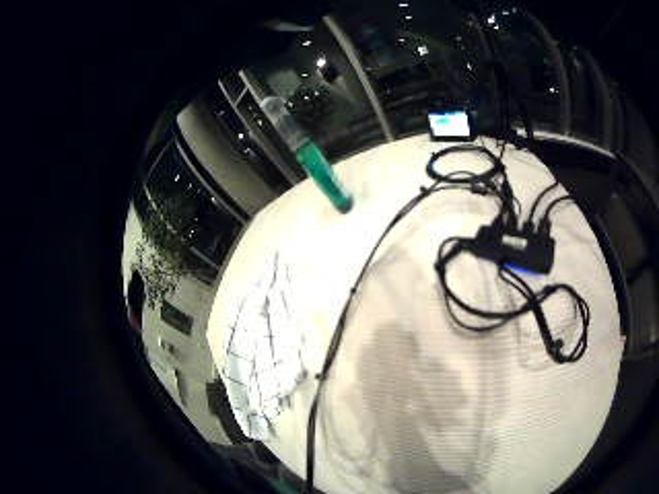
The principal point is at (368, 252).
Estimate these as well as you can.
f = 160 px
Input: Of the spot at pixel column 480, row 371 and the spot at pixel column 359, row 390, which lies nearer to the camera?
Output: the spot at pixel column 480, row 371
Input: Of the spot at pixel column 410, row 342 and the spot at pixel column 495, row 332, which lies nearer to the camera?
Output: the spot at pixel column 495, row 332
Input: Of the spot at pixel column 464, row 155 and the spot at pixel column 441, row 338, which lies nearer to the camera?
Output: the spot at pixel column 441, row 338
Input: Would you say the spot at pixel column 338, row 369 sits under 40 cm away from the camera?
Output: yep
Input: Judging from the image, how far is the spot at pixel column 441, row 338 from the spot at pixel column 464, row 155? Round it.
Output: 39 cm
